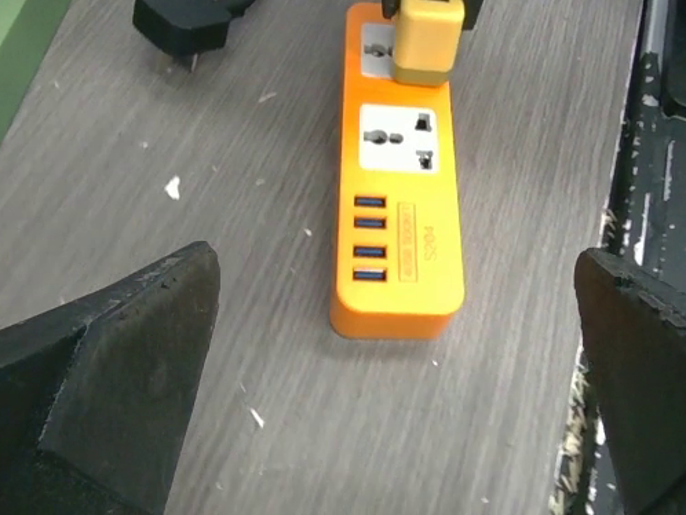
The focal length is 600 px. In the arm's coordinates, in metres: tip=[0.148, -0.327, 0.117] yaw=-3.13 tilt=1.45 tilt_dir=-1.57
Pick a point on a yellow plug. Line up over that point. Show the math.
Yellow plug: pixel (429, 22)
Going straight down, the gripper lands at: (369, 374)
Gap right in the image ≈ 0.014 m
Gap up in the image ≈ 0.118 m
Image right, in the arm's axes = (cos(yaw), sin(yaw)) = (cos(-3.13), sin(-3.13)) = (-1.000, -0.012)
Image up, in the arm's axes = (-sin(yaw), cos(yaw)) = (0.012, -1.000)
Move = gap right × image right + gap up × image up = 0.014 × (-1.000, -0.012) + 0.118 × (0.012, -1.000) = (-0.013, -0.118) m
Target = tip + move = (0.148, -0.327) + (-0.013, -0.118) = (0.135, -0.445) m
Length of the move = √((-0.013)² + (-0.118)²) = 0.119 m
Lined up to begin with (within 0.02 m)? 0.119 ≥ 0.02, so no
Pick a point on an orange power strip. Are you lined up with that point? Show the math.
Orange power strip: pixel (400, 245)
Going straight down, the gripper lands at: (369, 374)
Gap right in the image ≈ 0.008 m
Gap up in the image ≈ 0.041 m
Image right, in the arm's axes = (cos(yaw), sin(yaw)) = (cos(-3.13), sin(-3.13)) = (-1.000, -0.012)
Image up, in the arm's axes = (-sin(yaw), cos(yaw)) = (0.012, -1.000)
Move = gap right × image right + gap up × image up = 0.008 × (-1.000, -0.012) + 0.041 × (0.012, -1.000) = (-0.008, -0.041) m
Target = tip + move = (0.148, -0.327) + (-0.008, -0.041) = (0.140, -0.368) m
Length of the move = √((-0.008)² + (-0.041)²) = 0.042 m
Lined up (within 0.02 m)? 0.042 ≥ 0.02, so no
